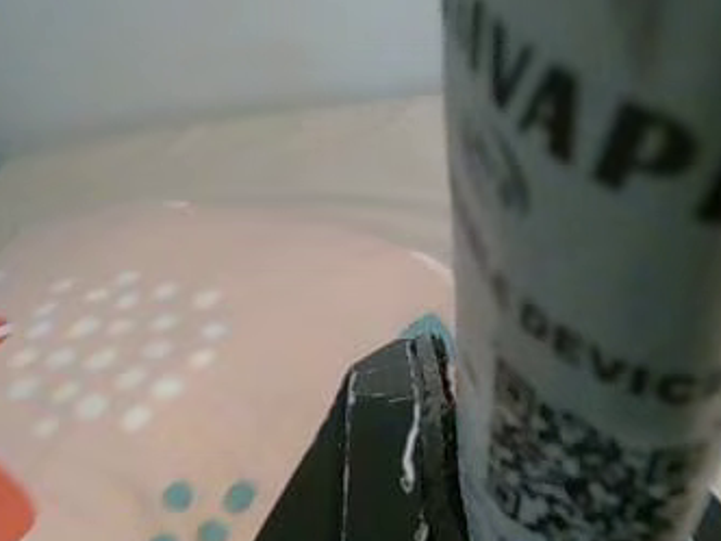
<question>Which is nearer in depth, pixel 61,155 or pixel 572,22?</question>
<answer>pixel 572,22</answer>
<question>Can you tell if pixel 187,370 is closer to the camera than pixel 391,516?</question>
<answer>no</answer>
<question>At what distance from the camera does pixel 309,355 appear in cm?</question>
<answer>approx. 46.6 cm</answer>
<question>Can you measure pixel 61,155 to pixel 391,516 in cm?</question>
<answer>approx. 100.1 cm</answer>
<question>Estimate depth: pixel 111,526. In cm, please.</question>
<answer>approx. 38.3 cm</answer>
